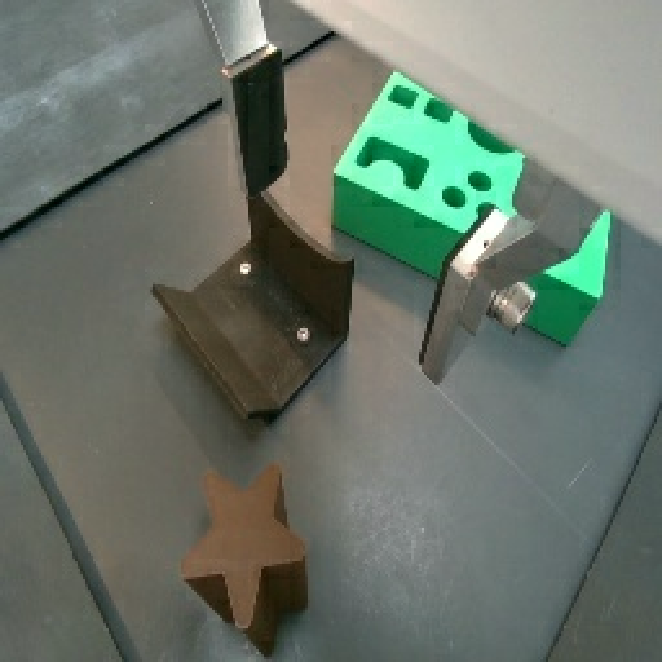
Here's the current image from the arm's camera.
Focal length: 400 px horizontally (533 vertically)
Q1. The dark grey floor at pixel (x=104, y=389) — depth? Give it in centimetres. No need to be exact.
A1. 32

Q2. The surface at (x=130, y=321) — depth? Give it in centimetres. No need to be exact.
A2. 35

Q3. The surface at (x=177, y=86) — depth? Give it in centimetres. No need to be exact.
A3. 46

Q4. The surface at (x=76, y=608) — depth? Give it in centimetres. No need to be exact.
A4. 23

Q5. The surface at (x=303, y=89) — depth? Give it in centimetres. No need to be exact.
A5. 51

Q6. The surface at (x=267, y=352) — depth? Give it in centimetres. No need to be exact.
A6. 33

